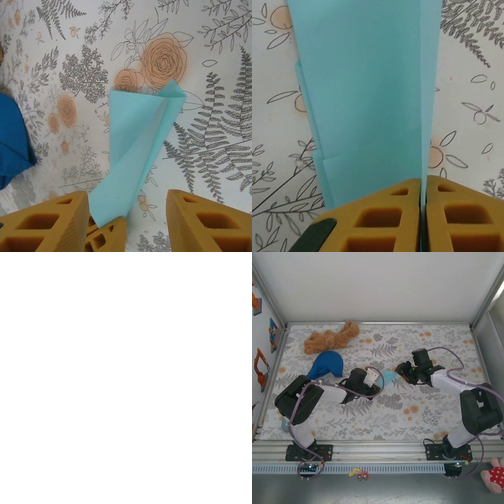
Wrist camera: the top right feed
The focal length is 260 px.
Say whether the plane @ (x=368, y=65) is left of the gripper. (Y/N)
Y.

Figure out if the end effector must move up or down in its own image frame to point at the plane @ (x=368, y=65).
Up.

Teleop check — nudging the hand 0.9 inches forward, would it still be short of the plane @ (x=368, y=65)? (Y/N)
Y.

